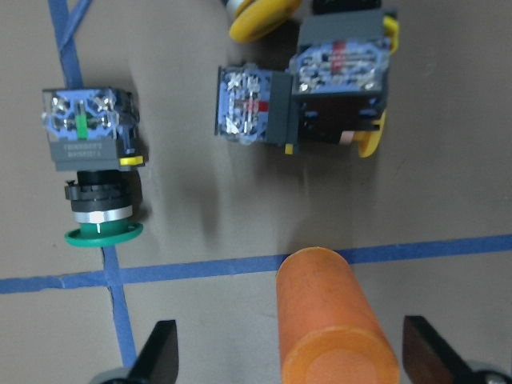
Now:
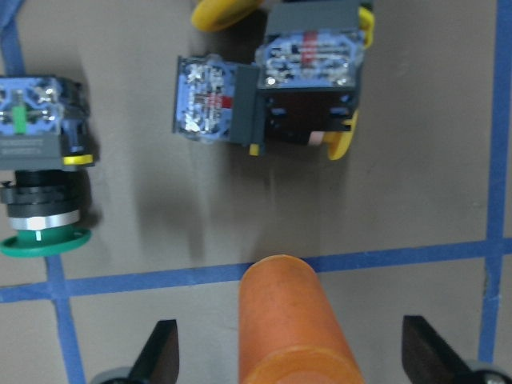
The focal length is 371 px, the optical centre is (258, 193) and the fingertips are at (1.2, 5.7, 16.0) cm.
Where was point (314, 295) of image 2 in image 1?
[348, 283]
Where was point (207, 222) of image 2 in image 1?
[245, 216]
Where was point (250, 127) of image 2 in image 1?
[285, 128]
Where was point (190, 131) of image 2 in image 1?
[230, 133]
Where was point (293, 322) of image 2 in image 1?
[329, 306]
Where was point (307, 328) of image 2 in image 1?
[343, 311]
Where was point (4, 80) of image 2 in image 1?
[67, 92]
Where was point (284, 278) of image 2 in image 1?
[319, 268]
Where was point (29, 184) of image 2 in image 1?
[90, 183]
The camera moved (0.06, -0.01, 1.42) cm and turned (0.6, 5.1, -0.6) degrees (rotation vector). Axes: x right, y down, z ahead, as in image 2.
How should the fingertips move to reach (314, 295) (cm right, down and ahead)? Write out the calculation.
In image 1: (348, 283)
Lens distortion: small
With the camera's turn undone = (348, 283) rotated by (-0.6, -5.1, 0.6) degrees = (313, 286)
Parallax in y = 286 - 295 = -9 px, too small to triangulate
Depth ≈ 16.5 cm
Right of the camera = (x - centre x) * depth / focal length = (314 - 258) * 16.5 / 371 = 2.5 cm
Down from the camera = (y - centre y) * depth / focal length = (295 - 193) * 16.5 / 371 = 4.5 cm
From the fingertips = (right, down, depth) - fingertips = (2.5, 4.5, 16.5) - (1.2, 5.7, 16.0) = (1.3, -1.2, 0.5) cm
Would closing now pinch that exact spot? maybe
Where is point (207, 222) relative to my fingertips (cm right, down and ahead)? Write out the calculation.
In image 1: (245, 216)
Lens distortion: small
With the camera's turn undone = (245, 216) rotated by (-0.6, -5.1, 0.6) degrees = (211, 220)
Parallax in x = 211 - 207 = 4 px, too small to triangulate
Depth ≈ 19.6 cm
Right of the camera = (x - centre x) * depth / focal length = (207 - 258) * 19.6 / 371 = -2.7 cm
Down from the camera = (y - centre y) * depth / focal length = (222 - 193) * 19.6 / 371 = 1.5 cm
From the fingertips = (right, down, depth) - fingertips = (-2.7, 1.5, 19.6) - (1.2, 5.7, 16.0) = (-3.9, -4.2, 3.6) cm
Would closing now pinch that exact spot? no
